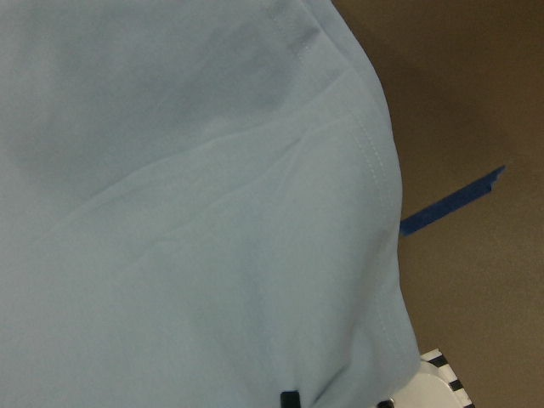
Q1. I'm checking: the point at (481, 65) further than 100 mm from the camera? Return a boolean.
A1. True

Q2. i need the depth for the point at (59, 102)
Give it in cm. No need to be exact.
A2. 26 cm.

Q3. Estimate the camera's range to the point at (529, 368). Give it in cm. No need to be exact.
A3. Roughly 24 cm.

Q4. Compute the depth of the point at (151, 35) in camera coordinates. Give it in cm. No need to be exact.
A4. The point at (151, 35) sits about 24 cm away.

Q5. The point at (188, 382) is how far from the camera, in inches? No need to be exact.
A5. Roughly 9 in.

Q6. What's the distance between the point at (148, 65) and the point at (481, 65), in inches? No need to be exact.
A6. I get 8 in.

